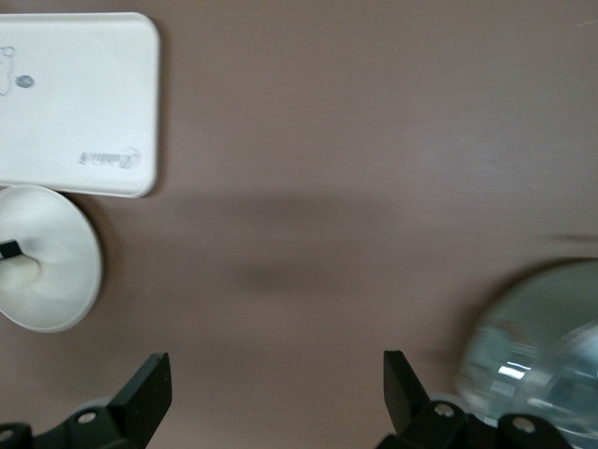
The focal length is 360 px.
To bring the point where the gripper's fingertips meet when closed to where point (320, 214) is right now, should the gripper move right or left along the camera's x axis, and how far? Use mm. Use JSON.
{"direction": "right", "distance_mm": 32}

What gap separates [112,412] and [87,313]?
46.7cm

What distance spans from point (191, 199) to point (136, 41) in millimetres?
201

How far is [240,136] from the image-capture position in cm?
42.7

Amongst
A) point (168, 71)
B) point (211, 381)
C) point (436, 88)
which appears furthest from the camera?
point (211, 381)

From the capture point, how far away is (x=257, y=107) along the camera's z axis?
418 mm

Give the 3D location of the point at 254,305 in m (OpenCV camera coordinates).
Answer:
(-0.058, 0.098, 0.448)

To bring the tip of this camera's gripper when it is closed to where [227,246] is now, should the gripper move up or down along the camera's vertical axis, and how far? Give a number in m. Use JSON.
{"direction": "up", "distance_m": 0.035}

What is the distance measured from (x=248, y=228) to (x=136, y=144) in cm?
17.7

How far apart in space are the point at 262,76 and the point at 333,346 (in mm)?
327

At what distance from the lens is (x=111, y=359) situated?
1.654 feet

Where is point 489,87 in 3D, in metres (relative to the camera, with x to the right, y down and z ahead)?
(0.192, -0.141, 0.366)

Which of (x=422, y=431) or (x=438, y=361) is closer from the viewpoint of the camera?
(x=422, y=431)

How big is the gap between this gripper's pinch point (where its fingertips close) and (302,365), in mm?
301

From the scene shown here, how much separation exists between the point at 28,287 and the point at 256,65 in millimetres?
444

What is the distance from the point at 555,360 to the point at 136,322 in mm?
481

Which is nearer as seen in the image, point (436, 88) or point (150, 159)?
point (436, 88)

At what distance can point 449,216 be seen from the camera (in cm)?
38.8

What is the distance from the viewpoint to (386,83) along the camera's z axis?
38.6 centimetres

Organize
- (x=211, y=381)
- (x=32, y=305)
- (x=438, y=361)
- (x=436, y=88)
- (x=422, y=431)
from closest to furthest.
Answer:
(x=422, y=431), (x=436, y=88), (x=438, y=361), (x=211, y=381), (x=32, y=305)

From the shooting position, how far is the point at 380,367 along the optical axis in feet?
1.387

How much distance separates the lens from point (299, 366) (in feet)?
1.457

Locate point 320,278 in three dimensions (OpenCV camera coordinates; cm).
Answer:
(2.2, 6.1, 42.6)

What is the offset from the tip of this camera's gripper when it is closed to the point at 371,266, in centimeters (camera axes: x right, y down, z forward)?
(9.0, -1.4, 24.8)

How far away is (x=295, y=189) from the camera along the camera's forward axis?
0.420 meters

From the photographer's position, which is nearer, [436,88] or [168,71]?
[436,88]

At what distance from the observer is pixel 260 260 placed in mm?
439
